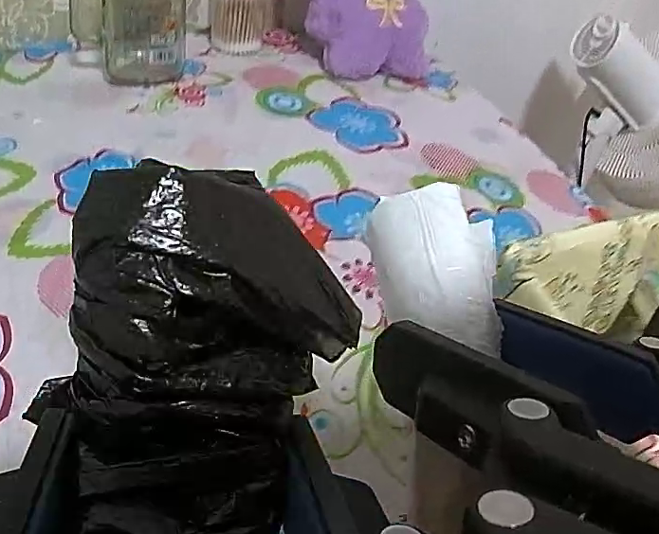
Input: am i right that pixel x=640, y=167 is further from camera than pixel x=279, y=109
Return a boolean.
Output: True
Input: Nearer to camera: pixel x=260, y=250, or pixel x=20, y=203?
Output: pixel x=260, y=250
Input: Need to know the nearer one: pixel x=540, y=72 or pixel x=264, y=9.
Output: pixel x=264, y=9
Input: From where this photo was taken, how far away is pixel x=71, y=17 (centimetres)?
Output: 53.6
Input: Estimate, in the real 3D scene, the distance from pixel x=540, y=72 to pixel x=279, y=109. Give it in centimetres.
Output: 57.2
